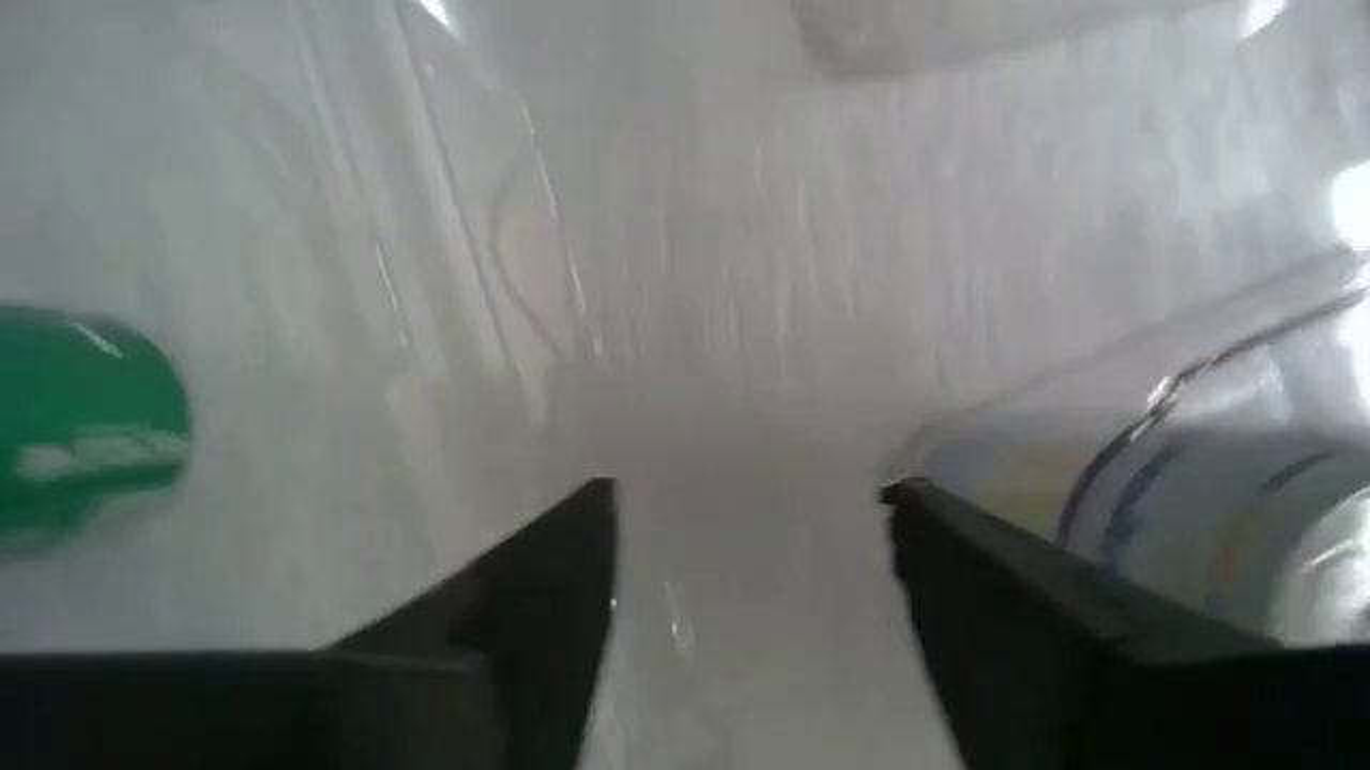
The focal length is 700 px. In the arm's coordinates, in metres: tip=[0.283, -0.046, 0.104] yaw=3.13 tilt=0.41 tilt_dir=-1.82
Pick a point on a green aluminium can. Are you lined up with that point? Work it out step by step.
Green aluminium can: at (93, 394)
Spot straight below the gripper: (690, 457)
Offset right in the picture ≈ -0.150 m
Offset up in the picture ≈ 0.018 m
Picture right, in the arm's axes = (cos(yaw), sin(yaw)) = (cos(3.13), sin(3.13)) = (-1.000, 0.012)
Picture up, in the arm's axes = (-sin(yaw), cos(yaw)) = (-0.012, -1.000)
Move = offset right · picture right + offset up · picture up = -0.150 · (-1.000, 0.012) + 0.018 · (-0.012, -1.000) = (0.150, -0.020) m
New position = tip + move = (0.283, -0.046) + (0.150, -0.020) = (0.433, -0.066) m
Length of the move = √(0.150² + (-0.020)²) = 0.151 m
Lined up (within 0.02 m)? 0.151 ≥ 0.02, so no
